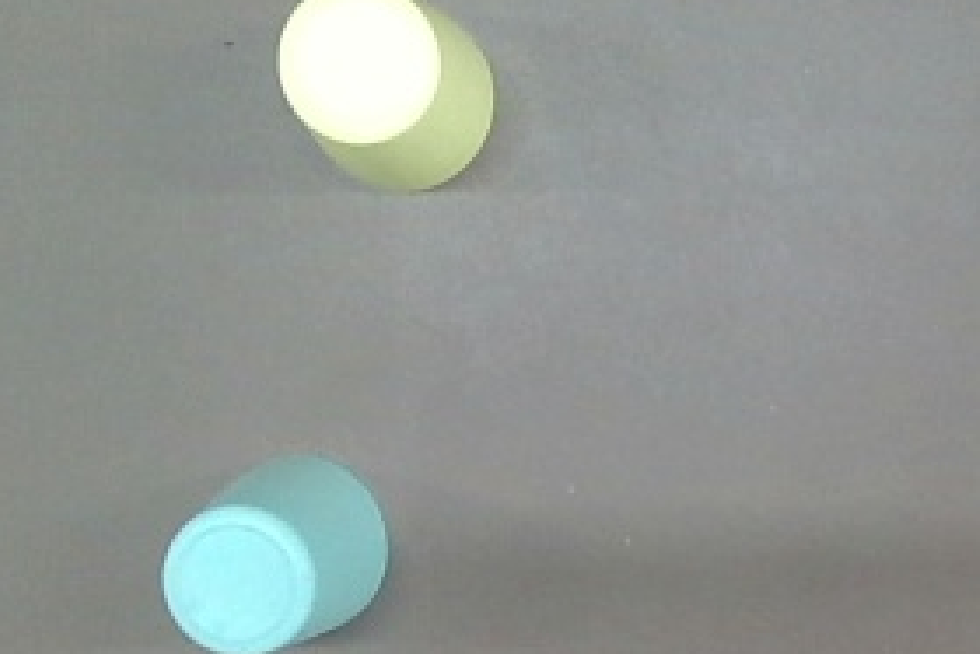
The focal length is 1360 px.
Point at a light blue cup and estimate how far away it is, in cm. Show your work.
Position in the image: (285, 554)
Opposite edges: (232, 487), (320, 634)
Size in pixels = √((320 - 232)² + (634 - 487)²) = 171 px
Actual size ≈ 6.4 cm
Depth = focal length × actual size / size in pixels = 1360 × 6.4 / 171 = 50.9 cm
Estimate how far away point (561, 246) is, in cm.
56.1
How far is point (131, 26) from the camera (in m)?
0.549
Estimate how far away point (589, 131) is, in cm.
55.6
